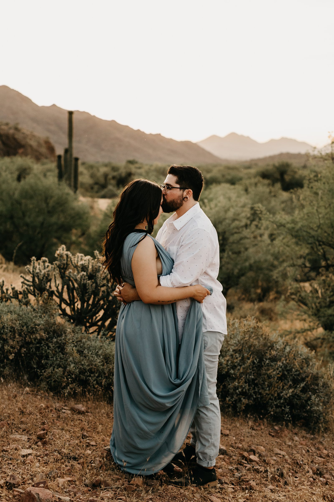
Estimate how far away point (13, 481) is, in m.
2.57
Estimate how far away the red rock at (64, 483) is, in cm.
267.8
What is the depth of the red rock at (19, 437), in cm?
323.4
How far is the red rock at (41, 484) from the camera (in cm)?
255.7
